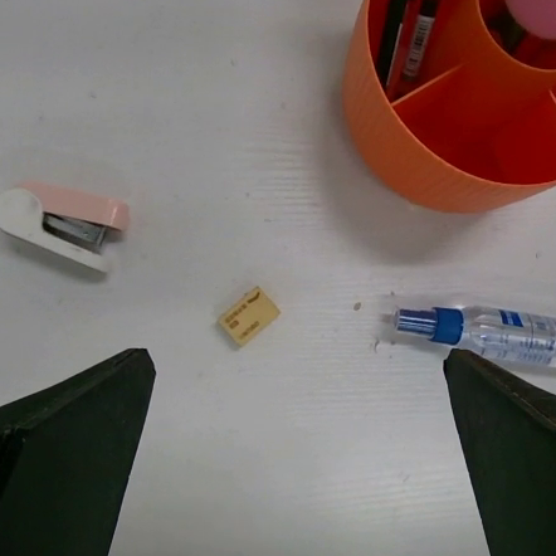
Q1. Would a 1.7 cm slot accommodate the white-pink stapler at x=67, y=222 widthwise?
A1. No

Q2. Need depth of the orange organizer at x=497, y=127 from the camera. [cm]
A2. 25.7 cm

